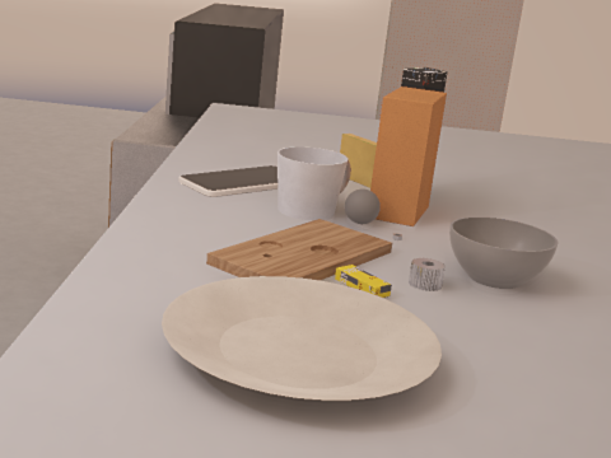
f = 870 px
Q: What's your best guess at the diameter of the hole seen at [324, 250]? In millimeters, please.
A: 28
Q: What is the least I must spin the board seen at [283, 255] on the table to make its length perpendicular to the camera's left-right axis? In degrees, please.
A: 35
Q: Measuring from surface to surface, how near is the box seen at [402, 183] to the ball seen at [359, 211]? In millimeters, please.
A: 5
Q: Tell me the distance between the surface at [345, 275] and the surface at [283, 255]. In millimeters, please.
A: 67
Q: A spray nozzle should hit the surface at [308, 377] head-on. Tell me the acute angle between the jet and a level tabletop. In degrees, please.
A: 90
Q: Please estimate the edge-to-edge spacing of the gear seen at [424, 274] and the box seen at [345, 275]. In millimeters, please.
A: 37
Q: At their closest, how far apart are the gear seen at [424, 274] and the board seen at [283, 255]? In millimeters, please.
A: 53
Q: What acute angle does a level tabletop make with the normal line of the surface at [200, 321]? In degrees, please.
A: 67
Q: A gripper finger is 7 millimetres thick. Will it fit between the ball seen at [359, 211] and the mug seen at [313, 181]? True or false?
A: true
